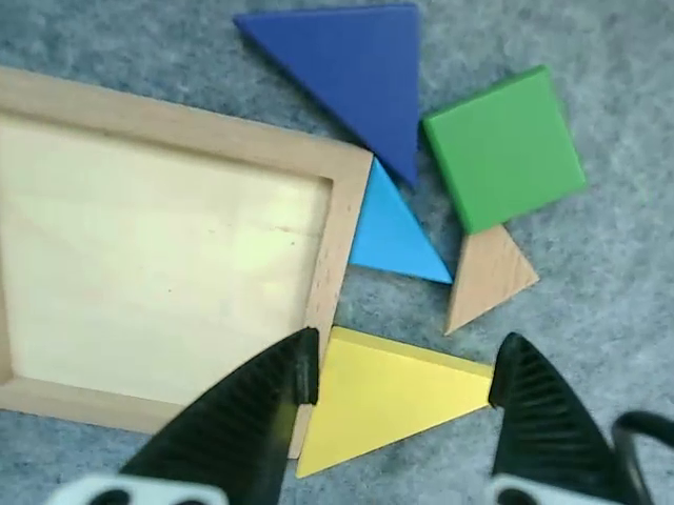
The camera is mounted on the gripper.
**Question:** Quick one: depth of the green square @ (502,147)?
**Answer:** 0.128 metres

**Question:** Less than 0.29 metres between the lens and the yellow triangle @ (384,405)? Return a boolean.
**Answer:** true

